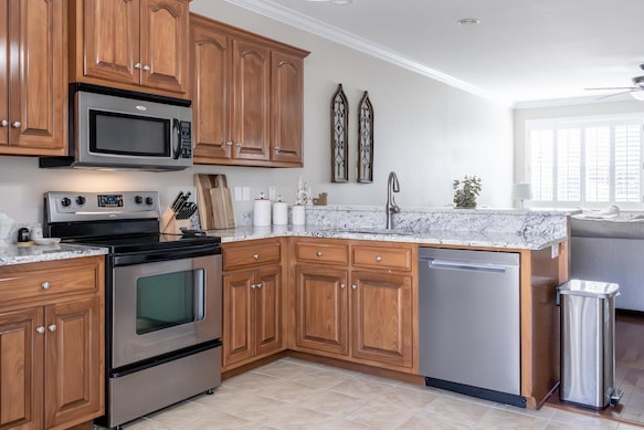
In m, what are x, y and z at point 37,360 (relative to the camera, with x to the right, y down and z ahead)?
(-1.24, 0.63, 2.50)

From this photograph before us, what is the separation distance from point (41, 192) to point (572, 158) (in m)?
8.45

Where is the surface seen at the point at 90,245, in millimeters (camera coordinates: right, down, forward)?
(-1115, 149, 2763)

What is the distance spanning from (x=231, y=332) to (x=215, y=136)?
127 cm

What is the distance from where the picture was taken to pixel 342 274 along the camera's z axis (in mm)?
3659

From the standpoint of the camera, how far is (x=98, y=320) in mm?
2738

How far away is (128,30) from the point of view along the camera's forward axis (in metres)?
3.09

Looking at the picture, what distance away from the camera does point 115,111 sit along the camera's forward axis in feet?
10.00

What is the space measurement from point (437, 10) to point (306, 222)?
206 centimetres

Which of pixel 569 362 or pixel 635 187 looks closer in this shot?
pixel 569 362

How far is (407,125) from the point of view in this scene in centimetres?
651

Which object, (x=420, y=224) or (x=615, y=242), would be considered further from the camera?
(x=615, y=242)

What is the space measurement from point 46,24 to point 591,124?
8.59 m

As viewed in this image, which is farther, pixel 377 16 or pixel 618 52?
pixel 618 52

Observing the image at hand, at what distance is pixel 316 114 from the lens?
5094mm

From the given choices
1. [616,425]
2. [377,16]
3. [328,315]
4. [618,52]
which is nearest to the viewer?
[616,425]

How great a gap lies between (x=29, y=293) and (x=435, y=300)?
208 centimetres

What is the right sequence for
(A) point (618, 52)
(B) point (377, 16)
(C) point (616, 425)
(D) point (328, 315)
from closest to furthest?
(C) point (616, 425) → (D) point (328, 315) → (B) point (377, 16) → (A) point (618, 52)

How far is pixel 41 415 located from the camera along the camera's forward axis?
8.27ft

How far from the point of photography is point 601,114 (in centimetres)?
911

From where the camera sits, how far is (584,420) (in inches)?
114

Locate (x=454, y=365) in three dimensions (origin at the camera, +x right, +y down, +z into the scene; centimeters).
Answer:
(75, 85, 324)

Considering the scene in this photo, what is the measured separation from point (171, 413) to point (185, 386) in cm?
16
